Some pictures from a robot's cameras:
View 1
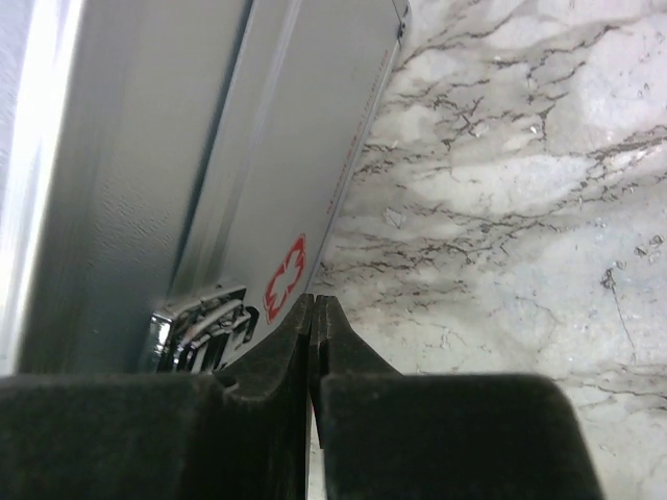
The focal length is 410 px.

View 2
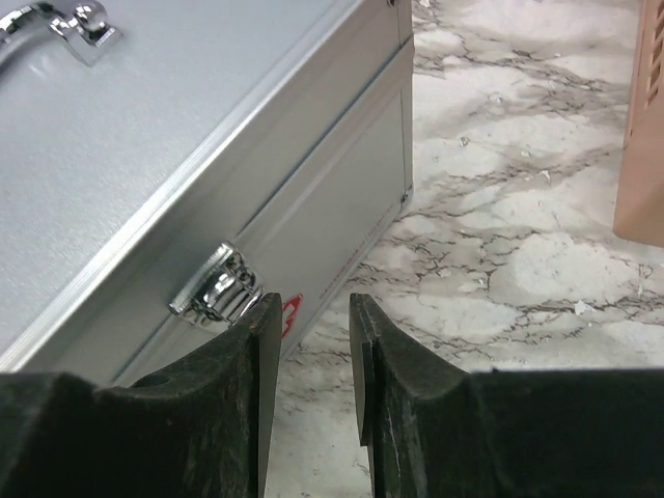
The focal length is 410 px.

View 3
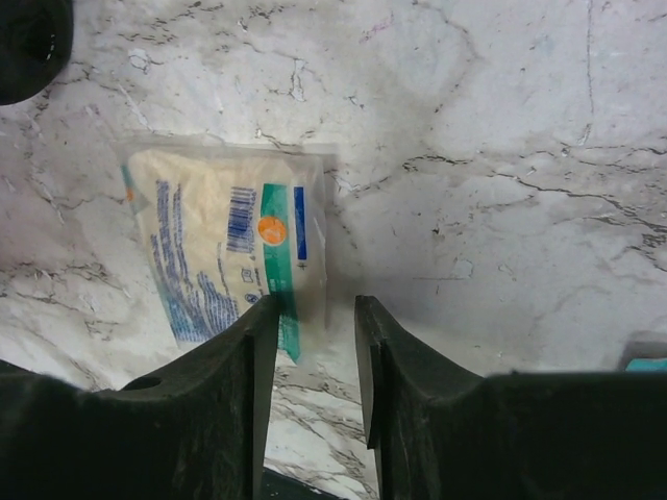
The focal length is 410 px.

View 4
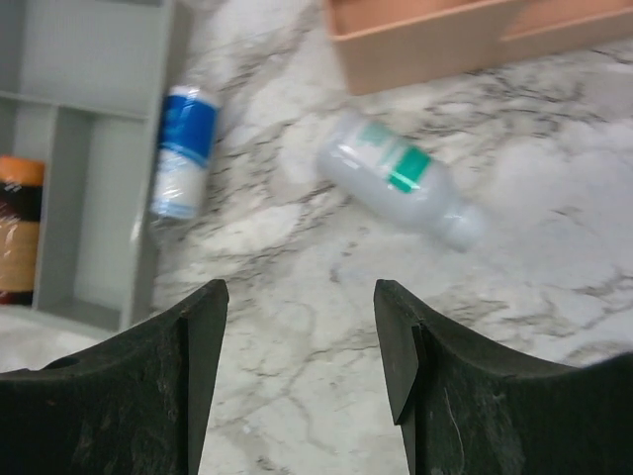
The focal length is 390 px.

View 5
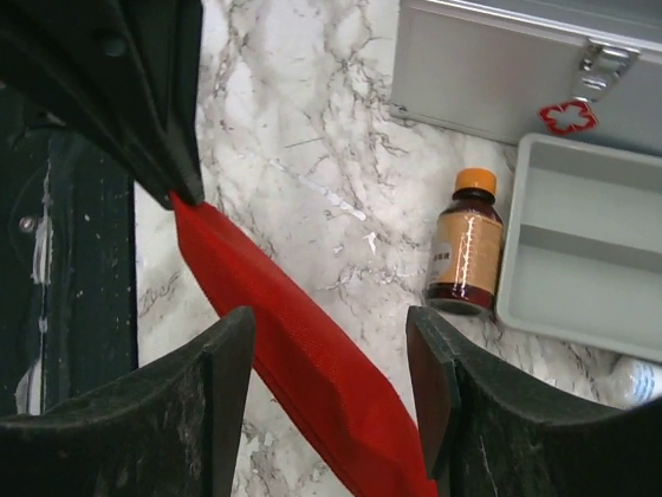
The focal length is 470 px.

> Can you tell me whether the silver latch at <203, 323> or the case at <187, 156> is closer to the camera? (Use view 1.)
The case.
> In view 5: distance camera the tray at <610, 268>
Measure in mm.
~324 mm.
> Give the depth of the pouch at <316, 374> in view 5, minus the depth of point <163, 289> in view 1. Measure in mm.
75 mm.
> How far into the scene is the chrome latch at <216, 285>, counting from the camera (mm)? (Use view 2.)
~135 mm.
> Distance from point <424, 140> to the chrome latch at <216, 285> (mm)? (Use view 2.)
~211 mm.
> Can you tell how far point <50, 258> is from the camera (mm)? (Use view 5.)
~355 mm.
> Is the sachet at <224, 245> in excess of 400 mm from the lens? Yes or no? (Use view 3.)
No.
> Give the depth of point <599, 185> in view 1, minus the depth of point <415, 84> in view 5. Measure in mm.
-161 mm.
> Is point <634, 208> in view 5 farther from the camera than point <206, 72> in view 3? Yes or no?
Yes.
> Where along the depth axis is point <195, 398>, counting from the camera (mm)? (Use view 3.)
~59 mm.
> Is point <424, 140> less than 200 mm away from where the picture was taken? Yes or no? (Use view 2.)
No.
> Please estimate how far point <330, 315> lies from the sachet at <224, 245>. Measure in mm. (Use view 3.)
~50 mm.
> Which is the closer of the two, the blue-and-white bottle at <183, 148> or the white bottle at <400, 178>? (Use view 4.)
The white bottle.
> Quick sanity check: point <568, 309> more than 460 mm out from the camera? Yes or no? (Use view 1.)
No.
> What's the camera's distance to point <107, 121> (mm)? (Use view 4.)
~277 mm.
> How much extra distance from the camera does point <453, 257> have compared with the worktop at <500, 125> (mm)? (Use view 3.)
~24 mm.
